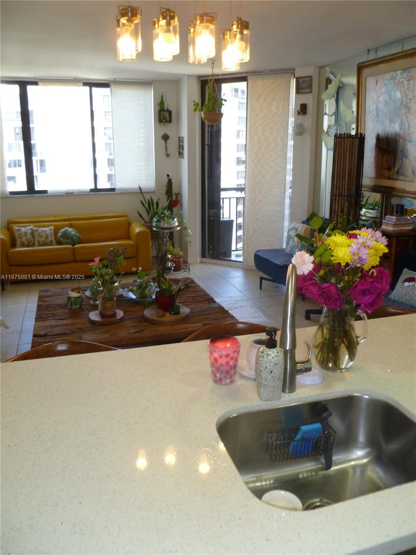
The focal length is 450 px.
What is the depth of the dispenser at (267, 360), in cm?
119.5
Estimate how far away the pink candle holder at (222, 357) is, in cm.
128.8
